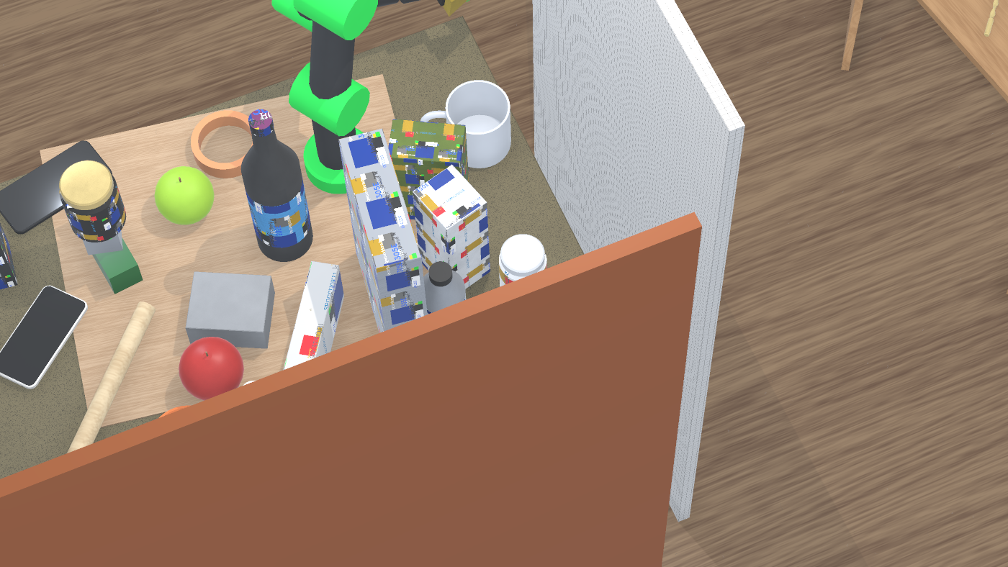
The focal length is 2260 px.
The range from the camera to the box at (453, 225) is two hundred eighty-eight centimetres.
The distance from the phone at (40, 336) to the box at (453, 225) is fifty-nine centimetres.
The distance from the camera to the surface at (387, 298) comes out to two hundred eighty centimetres.
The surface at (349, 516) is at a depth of two hundred seventy-seven centimetres.
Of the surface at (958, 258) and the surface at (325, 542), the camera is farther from the surface at (958, 258).
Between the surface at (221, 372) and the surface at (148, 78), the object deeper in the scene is the surface at (148, 78).
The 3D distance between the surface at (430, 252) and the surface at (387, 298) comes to twenty-one centimetres.
